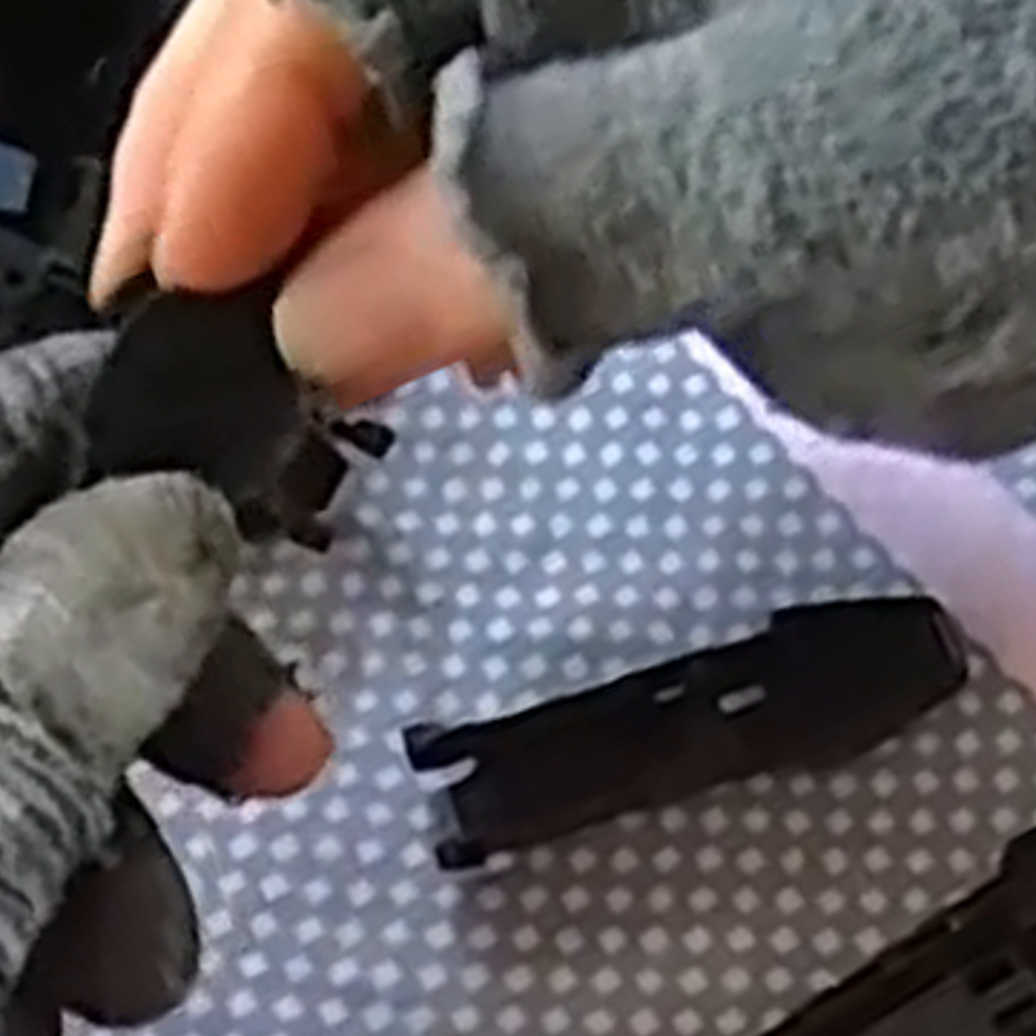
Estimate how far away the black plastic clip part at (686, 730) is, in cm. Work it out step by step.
Edge pixels: (445, 795), (965, 648)
Real span ~ 6.8 cm
Apparent span = sqrt((965 - 445)**2 + (795 - 648)**2) = 540 px
Focal length ~ 2170 px
Distance from the camera = focal length * real span / apparent span = 2170 * 6.8 / 540 = 27.3 cm
